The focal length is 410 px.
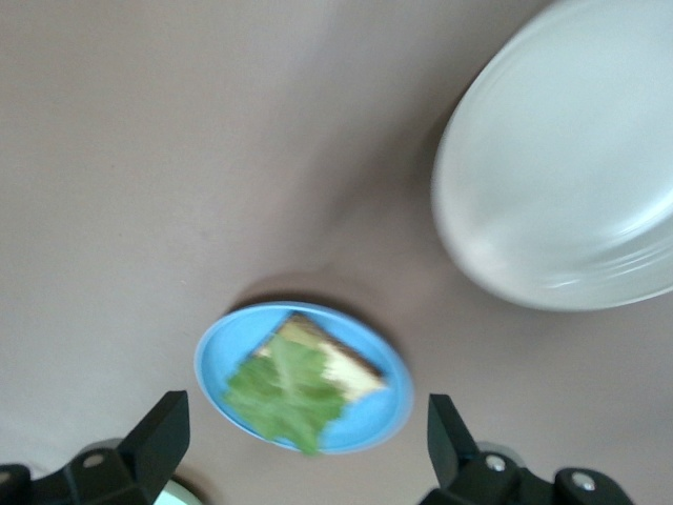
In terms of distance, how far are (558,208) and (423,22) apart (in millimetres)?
150

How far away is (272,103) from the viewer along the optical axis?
0.27 m

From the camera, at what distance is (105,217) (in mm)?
343

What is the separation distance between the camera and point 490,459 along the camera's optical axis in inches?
4.10

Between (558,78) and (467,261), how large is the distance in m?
0.13

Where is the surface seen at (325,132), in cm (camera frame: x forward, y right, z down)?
(27.6, -0.9, -8.3)

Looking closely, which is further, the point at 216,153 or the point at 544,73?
the point at 216,153

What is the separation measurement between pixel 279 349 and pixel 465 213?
188 mm

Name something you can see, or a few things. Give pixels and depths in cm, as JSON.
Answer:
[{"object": "cream-white plate", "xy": [568, 158], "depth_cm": 25.7}]

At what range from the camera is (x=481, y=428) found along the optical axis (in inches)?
16.31

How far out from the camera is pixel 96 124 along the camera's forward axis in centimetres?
29.9

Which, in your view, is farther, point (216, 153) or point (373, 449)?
point (373, 449)

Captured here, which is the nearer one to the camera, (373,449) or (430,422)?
(430,422)

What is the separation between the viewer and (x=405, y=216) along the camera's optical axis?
0.30 meters

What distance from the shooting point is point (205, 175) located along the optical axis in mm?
308

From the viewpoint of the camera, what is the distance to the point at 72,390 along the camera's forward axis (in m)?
0.49

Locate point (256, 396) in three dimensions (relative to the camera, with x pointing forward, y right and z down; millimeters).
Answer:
(381, -78, 133)

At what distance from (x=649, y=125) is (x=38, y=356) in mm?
607
